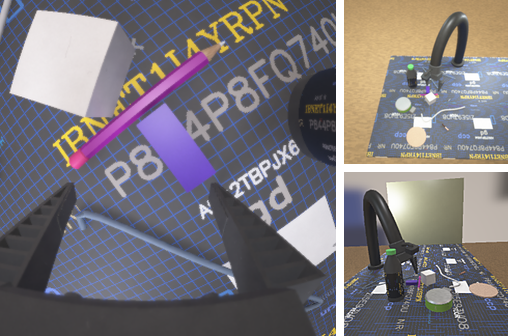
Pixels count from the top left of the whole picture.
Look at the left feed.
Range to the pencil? 12.7 centimetres.
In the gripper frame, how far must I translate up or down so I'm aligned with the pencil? Up 4.6 centimetres.
